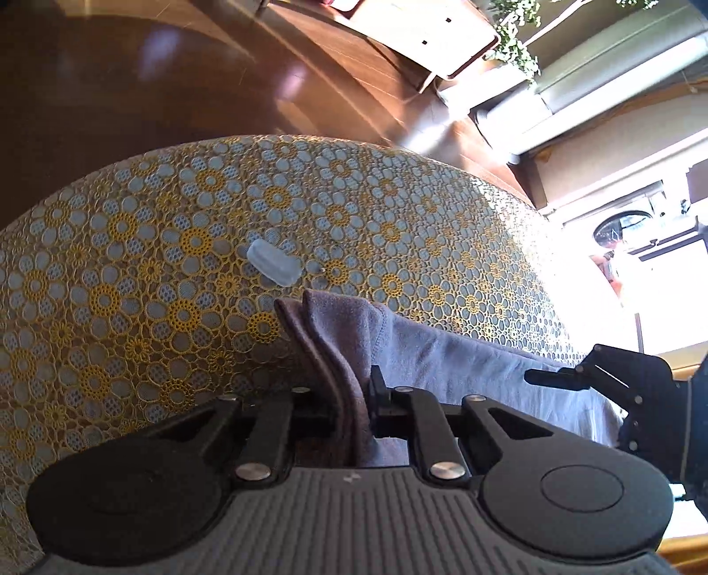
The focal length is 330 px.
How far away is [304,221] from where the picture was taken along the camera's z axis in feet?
0.741

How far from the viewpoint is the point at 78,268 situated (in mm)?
135

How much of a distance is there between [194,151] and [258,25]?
123.7 centimetres

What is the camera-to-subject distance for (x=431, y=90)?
1214 millimetres

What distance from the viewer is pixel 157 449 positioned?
60mm

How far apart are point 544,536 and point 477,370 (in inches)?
7.16

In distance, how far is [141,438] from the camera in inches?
2.45

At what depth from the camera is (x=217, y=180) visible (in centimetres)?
19.6

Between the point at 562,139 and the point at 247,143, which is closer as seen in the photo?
the point at 247,143

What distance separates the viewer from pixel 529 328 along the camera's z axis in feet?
1.118

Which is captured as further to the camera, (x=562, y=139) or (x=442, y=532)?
(x=562, y=139)

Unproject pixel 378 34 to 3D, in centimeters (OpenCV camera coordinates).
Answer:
(8.8, -86.7, 86.7)

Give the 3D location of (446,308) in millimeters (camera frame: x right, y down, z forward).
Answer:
(81, 16, 274)

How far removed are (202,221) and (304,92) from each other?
3.264 ft

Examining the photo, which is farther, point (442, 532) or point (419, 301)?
point (419, 301)

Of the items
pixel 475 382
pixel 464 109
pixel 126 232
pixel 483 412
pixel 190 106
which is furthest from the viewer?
pixel 464 109

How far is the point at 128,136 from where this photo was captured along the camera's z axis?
2.023 feet

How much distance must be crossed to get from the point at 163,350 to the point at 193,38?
3.855 ft

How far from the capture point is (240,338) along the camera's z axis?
0.583 feet

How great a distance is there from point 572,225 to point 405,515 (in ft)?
6.408

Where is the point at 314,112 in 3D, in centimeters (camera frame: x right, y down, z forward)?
(-12.3, -57.4, 95.1)

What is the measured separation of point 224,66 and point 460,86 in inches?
34.86

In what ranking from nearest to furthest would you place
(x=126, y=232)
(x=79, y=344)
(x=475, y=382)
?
(x=79, y=344), (x=126, y=232), (x=475, y=382)
